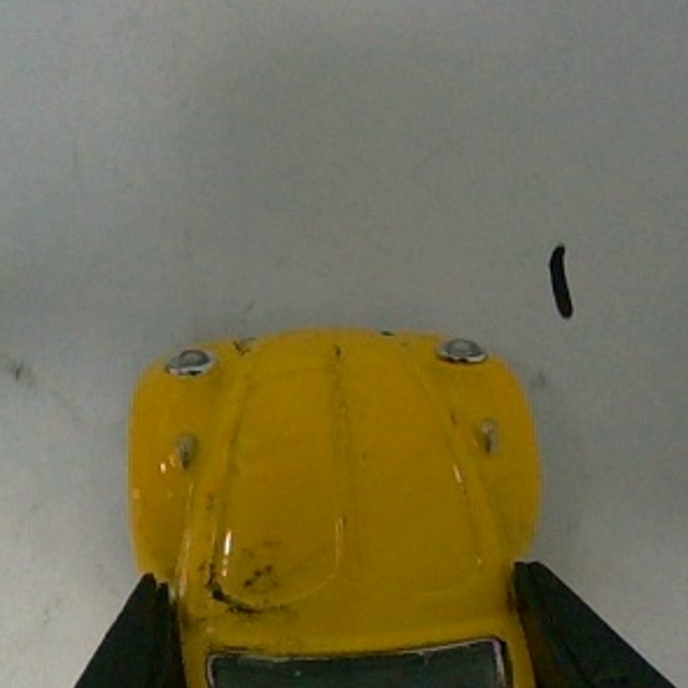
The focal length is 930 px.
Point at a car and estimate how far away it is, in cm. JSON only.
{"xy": [332, 483], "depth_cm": 9.1}
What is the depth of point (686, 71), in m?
0.12
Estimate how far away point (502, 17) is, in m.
0.12
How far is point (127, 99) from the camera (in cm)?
11.4
